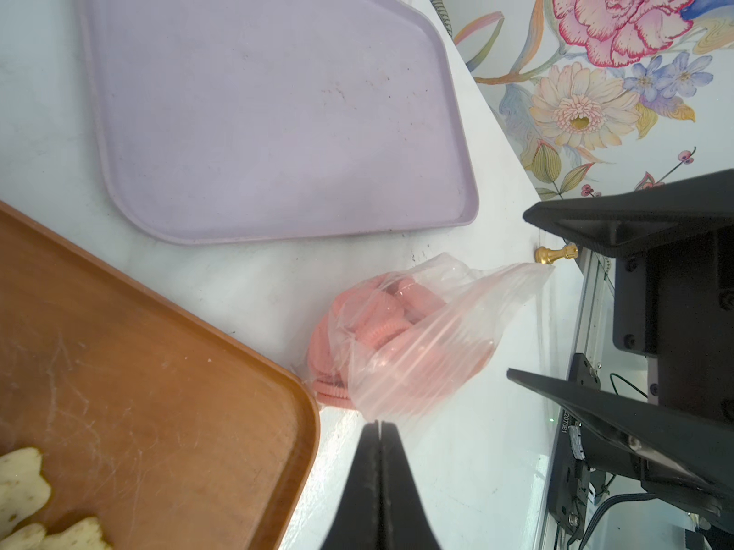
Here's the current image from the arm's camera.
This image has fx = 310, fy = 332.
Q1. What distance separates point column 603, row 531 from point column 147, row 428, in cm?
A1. ~53.3 cm

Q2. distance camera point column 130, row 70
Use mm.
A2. ~171 mm

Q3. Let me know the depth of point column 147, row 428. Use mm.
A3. ~153 mm

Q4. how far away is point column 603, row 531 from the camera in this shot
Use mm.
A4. ~391 mm

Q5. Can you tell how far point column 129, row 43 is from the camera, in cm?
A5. ~17.2 cm

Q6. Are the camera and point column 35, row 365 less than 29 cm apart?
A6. yes

